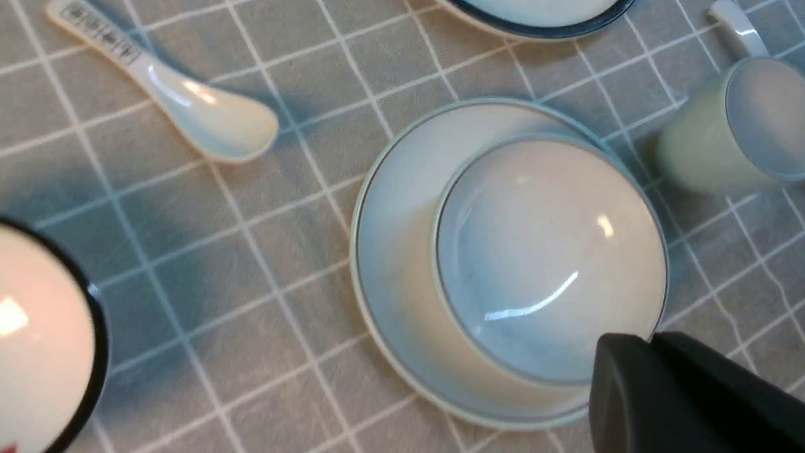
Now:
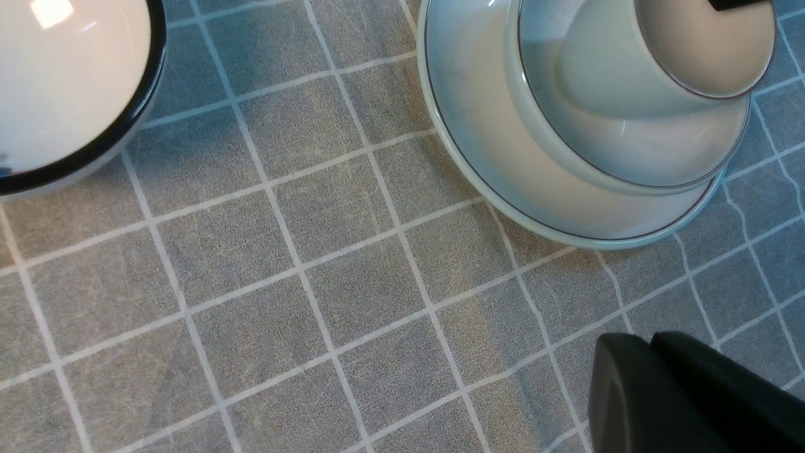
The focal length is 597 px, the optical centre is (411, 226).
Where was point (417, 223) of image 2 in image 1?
[365, 425]
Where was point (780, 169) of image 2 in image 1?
[717, 303]
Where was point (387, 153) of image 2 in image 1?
[331, 362]
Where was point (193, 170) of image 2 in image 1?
[152, 412]
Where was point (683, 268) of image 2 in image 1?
hidden
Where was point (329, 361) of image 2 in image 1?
out of view
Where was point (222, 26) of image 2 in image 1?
[169, 270]
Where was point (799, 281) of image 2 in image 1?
hidden
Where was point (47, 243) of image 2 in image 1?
out of view
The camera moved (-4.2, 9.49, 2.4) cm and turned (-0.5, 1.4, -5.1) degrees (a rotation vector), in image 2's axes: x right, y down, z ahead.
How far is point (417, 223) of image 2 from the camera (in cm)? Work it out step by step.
In image 1: (365, 425)
Lens distortion: small
With the camera's turn undone = (365, 425) rotated by (0.5, -1.4, 5.1) degrees = (333, 414)
Parallax in y = 414 - 223 = 191 px
Pixels from centre = 414 - 226 = 188 px
Depth = (focal length * move down - pixels from centre * move ahead) / parallax = (597 * 9.49 - 188 * 2.4) / 191 = (5665.53 - 451.2) / 191 = 5214.33 / 191 = 27.3 cm
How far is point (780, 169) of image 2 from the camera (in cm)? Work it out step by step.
In image 1: (717, 303)
Lens distortion: small
With the camera's turn undone = (717, 303) rotated by (0.5, -1.4, 5.1) degrees = (691, 323)
Parallax in y = 323 - 169 = 154 px
Pixels from centre = 323 - 226 = 97 px
Depth = (focal length * move down - pixels from centre * move ahead) / parallax = (597 * 9.49 - 97 * 2.4) / 154 = (5665.53 - 232.8) / 154 = 5432.73 / 154 = 35.3 cm
